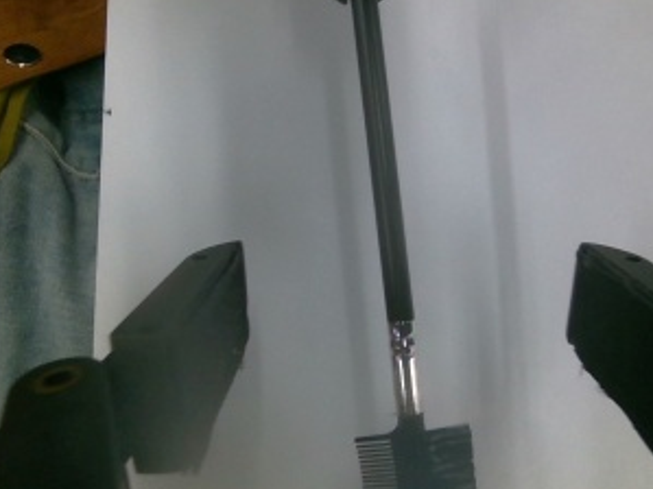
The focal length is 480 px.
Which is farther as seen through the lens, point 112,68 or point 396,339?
point 112,68

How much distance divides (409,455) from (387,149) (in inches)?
2.53

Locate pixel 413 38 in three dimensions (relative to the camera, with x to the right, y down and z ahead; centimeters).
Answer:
(3.0, -7.0, 15.8)

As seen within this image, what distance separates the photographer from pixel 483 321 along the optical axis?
5.97 inches

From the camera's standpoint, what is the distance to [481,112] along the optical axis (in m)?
0.153

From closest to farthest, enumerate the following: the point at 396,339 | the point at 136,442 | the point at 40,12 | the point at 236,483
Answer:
the point at 136,442
the point at 396,339
the point at 236,483
the point at 40,12

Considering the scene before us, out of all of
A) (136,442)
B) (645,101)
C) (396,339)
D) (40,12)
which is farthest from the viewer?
(40,12)

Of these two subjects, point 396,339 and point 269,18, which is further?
point 269,18

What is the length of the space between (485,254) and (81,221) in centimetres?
20.0

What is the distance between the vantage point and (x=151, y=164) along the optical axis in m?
0.173

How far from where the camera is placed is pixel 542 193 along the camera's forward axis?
14.9cm

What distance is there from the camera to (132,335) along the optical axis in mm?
71

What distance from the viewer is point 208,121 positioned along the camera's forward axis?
170 mm

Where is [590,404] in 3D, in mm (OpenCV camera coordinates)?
(85, 51, 145)

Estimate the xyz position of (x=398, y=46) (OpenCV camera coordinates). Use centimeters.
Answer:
(2.5, -6.7, 15.9)

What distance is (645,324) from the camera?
0.069 metres

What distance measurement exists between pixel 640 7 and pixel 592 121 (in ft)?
0.132

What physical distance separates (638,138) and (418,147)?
7.1 cm

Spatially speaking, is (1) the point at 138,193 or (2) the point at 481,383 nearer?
(2) the point at 481,383

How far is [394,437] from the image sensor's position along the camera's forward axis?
0.323 ft

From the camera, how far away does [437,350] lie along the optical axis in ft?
0.506
